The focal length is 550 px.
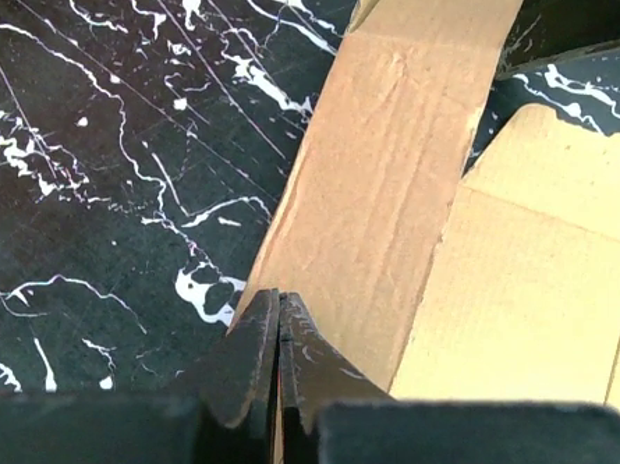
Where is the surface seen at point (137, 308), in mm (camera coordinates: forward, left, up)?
(245, 79, -35)

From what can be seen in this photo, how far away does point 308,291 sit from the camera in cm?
15.3

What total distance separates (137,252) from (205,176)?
4.8 cm

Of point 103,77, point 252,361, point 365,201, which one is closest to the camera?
point 252,361

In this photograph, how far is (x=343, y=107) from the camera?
168 millimetres

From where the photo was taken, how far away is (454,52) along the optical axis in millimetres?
164

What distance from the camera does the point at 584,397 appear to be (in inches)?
9.51

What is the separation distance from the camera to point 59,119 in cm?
26.2

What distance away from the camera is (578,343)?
0.246 meters

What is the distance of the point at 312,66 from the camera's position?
0.272 meters

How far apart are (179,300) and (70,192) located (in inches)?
2.94

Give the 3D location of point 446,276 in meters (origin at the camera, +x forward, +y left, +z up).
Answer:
(0.250, -0.062, -0.020)

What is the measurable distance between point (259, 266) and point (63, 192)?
5.71 inches

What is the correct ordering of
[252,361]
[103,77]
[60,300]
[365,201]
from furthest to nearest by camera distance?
[103,77] > [60,300] > [365,201] > [252,361]

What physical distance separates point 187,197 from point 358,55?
0.388 feet

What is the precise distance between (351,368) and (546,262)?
0.190 meters

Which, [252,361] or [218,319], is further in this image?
[218,319]

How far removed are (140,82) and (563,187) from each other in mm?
211

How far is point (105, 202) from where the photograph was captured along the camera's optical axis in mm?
254

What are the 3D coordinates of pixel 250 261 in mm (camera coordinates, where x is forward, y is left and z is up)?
(251, 28, -14)

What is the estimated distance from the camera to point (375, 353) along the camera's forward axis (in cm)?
14.7

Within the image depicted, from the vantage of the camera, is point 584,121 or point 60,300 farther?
point 584,121
